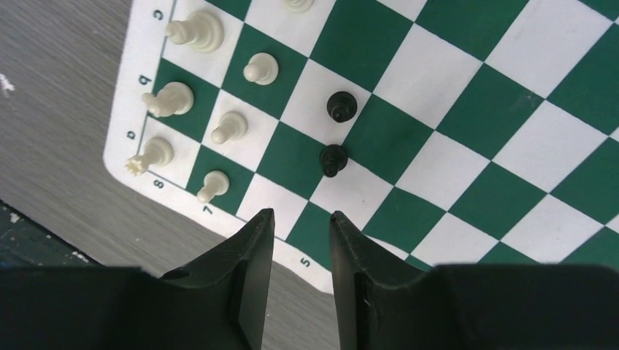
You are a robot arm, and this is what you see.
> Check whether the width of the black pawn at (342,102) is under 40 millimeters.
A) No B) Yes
B
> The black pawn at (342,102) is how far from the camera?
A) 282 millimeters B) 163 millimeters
B
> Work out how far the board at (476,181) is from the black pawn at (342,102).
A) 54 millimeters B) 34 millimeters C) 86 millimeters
C
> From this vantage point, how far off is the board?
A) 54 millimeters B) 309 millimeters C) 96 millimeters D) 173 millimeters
D
